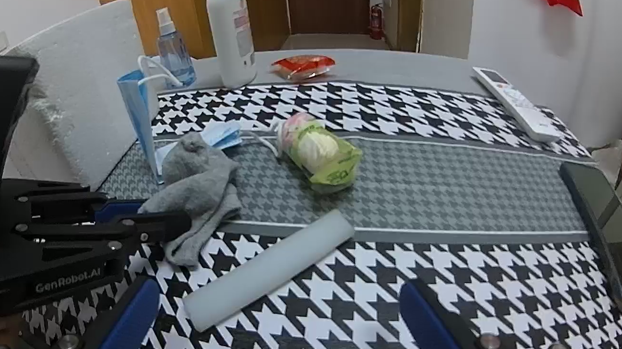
Width across the pale foam cylinder near (268,269), please. Report lengths in cm. Roughly is fine. Reply in plain English. -> I'd put it at 2 cm.
The houndstooth-patterned table near (373,348) from the pale foam cylinder near (268,269), distance, in cm? Roughly is fine. Reply in plain English. -> Straight line: 7 cm.
Ranking the pale foam cylinder near (268,269) and the houndstooth-patterned table near (373,348) by distance from the camera, which comes out farther? Reply in plain English. -> The pale foam cylinder is farther.
